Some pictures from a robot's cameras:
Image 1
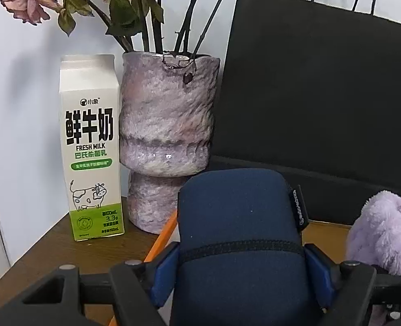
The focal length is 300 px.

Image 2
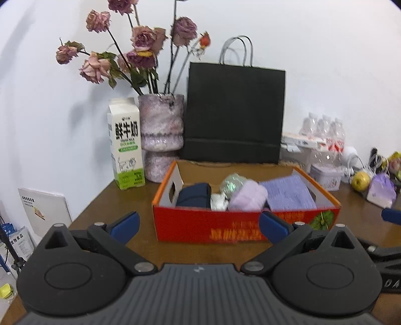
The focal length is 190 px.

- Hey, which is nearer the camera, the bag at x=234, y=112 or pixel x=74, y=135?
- The bag at x=234, y=112.
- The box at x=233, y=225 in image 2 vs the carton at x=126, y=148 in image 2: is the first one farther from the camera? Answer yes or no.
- No.
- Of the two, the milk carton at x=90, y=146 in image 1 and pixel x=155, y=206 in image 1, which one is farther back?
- Pixel x=155, y=206 in image 1.
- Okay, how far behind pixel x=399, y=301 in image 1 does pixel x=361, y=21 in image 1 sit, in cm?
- 19.9 cm.
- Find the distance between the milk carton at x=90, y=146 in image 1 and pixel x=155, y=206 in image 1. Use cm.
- 11.8 cm.
